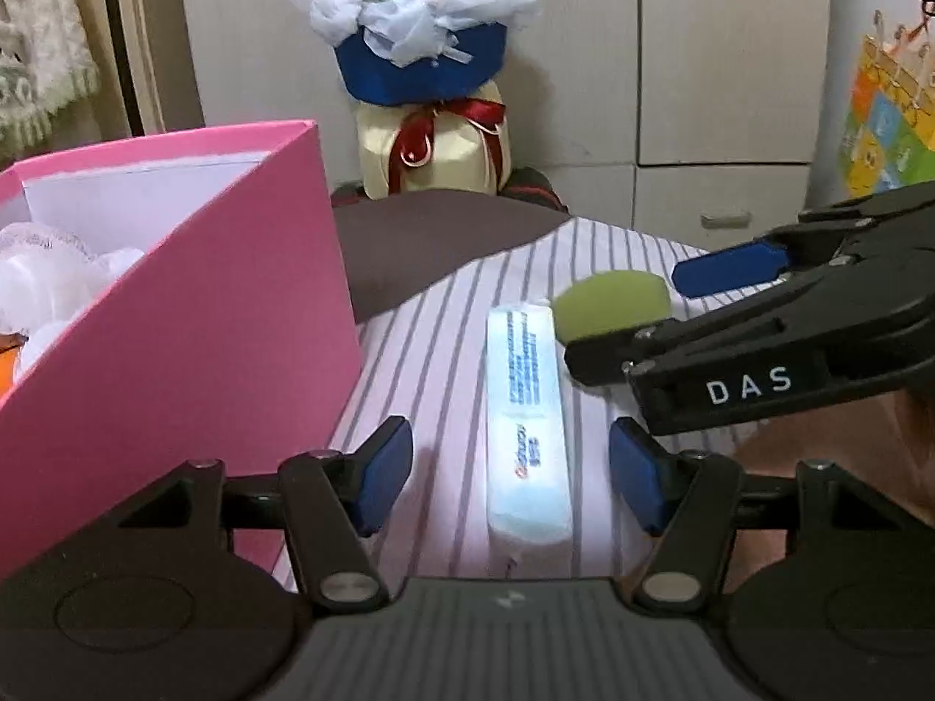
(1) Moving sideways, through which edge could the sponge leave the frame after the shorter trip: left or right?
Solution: right
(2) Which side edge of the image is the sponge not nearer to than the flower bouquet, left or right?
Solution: left
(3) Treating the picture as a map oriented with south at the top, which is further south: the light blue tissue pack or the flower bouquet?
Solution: the flower bouquet
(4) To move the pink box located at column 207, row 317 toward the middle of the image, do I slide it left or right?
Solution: right
